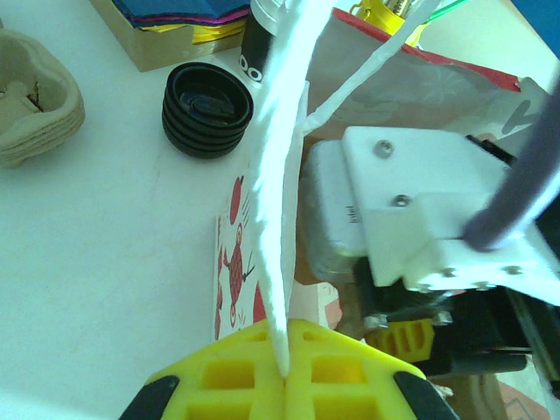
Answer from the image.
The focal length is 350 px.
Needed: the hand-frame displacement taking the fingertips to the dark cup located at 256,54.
Left: 34 mm, up: 61 mm and forward: 378 mm

